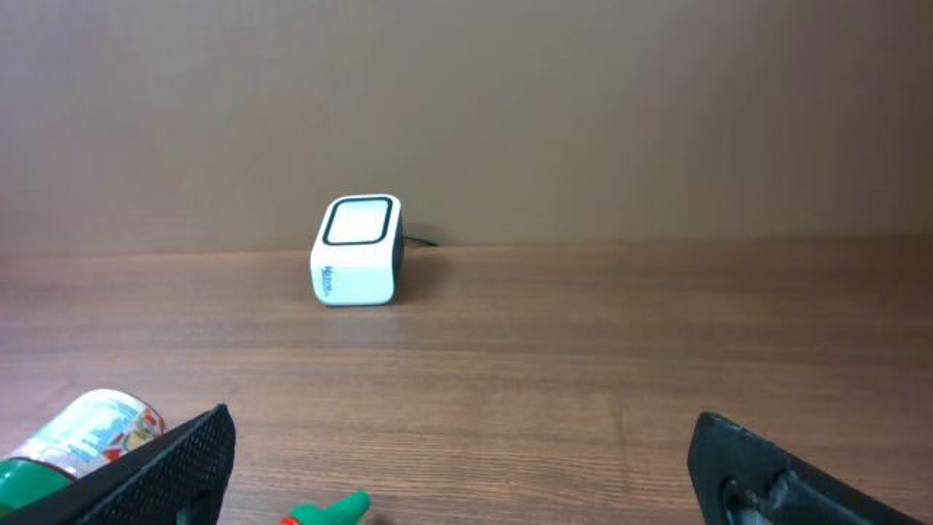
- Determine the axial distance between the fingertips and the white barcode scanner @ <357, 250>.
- 386 mm.
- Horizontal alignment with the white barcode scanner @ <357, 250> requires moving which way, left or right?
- Left.
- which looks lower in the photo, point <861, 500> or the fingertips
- Point <861, 500>.
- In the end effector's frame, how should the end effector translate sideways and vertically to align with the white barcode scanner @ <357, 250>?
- Left by 113 mm, down by 126 mm.
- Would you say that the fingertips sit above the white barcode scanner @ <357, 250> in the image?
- No.
